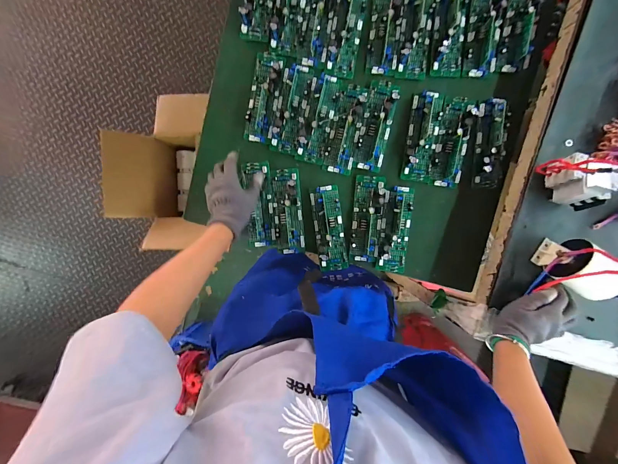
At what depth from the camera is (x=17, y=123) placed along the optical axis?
1282mm

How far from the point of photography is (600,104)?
0.49 m

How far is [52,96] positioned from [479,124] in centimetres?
176.6

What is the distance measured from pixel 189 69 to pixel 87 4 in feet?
1.81

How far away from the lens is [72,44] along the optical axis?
127.4cm

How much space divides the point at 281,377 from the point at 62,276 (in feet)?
5.46

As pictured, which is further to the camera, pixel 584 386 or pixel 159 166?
pixel 584 386

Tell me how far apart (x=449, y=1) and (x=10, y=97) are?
1839 mm

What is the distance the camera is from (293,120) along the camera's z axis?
0.57 m

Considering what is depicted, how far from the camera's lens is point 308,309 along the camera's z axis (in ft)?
1.30

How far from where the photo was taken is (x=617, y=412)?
1067 millimetres

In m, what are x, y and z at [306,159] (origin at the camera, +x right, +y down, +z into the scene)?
(-0.005, -0.153, 0.576)

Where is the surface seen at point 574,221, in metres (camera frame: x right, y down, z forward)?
(0.482, -0.020, 0.497)

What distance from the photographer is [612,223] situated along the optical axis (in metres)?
0.49

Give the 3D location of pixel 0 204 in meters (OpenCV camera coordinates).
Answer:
(-1.509, -0.136, 1.340)

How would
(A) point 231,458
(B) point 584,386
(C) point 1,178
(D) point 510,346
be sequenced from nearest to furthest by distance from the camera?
(A) point 231,458
(D) point 510,346
(B) point 584,386
(C) point 1,178

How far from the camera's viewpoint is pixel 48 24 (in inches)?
50.11

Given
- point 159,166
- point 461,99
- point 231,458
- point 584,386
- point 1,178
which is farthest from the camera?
point 1,178

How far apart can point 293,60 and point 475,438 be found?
654 mm

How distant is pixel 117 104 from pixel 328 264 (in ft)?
4.45

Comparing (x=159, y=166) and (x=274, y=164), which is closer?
(x=274, y=164)

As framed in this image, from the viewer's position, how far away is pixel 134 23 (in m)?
1.26

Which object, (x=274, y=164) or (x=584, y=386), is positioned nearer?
(x=274, y=164)
